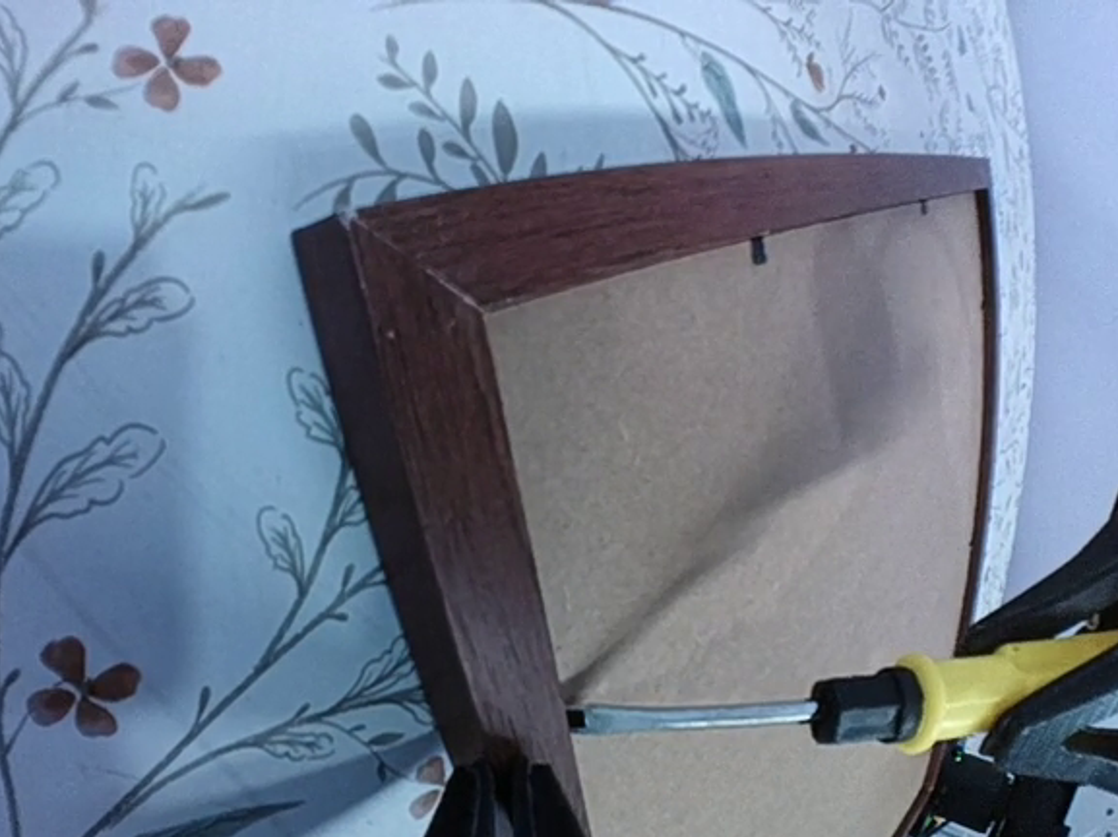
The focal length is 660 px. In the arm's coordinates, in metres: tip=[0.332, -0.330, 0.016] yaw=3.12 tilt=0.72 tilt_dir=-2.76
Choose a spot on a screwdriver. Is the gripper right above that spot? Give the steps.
Screwdriver: pixel (923, 702)
Where the gripper would land: (454, 752)
Gap right in the picture ≈ 0.061 m
Gap up in the picture ≈ 0.006 m
Picture right, in the arm's axes = (cos(yaw), sin(yaw)) = (cos(3.12), sin(3.12)) = (-1.000, 0.022)
Picture up, in the arm's axes = (-sin(yaw), cos(yaw)) = (-0.022, -1.000)
Move = gap right * picture right + gap up * picture up = 0.061 * (-1.000, 0.022) + 0.006 * (-0.022, -1.000) = (-0.061, -0.005) m
Target = tip + move = (0.332, -0.330) + (-0.061, -0.005) = (0.271, -0.335) m
Distance to move = sqrt((-0.061)^2 + (-0.005)^2) = 0.061 m
Lined up (within 0.02 m)? 0.061 >= 0.02, so no
